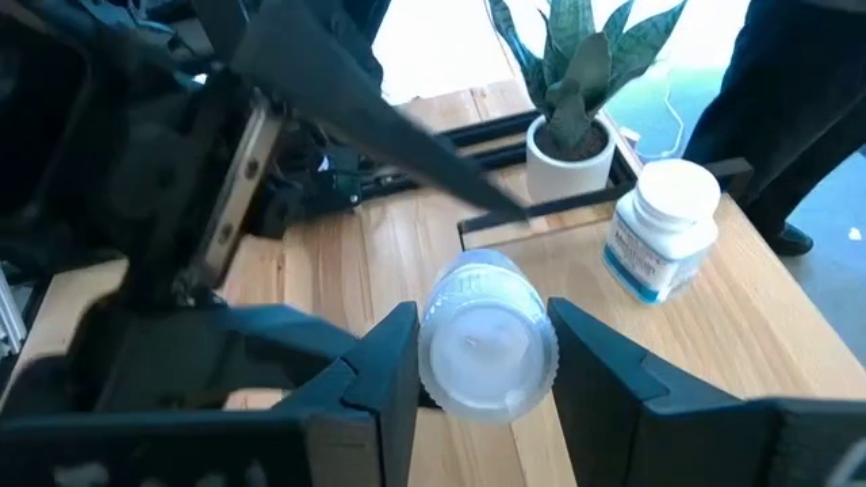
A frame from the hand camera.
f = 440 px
- longest extent of the white bottle at 663,232 (cm): 9
- width (the white bottle at 663,232) (cm): 5
- distance from camera to the white bottle at 663,232 (cm): 23
